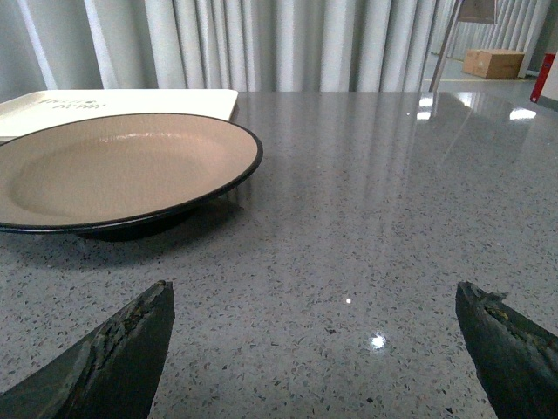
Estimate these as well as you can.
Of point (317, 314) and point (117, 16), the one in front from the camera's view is point (317, 314).
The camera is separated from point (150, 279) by 220 millimeters.
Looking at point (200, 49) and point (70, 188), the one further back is point (200, 49).
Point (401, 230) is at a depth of 270 millimeters.
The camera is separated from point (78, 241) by 256 millimeters.
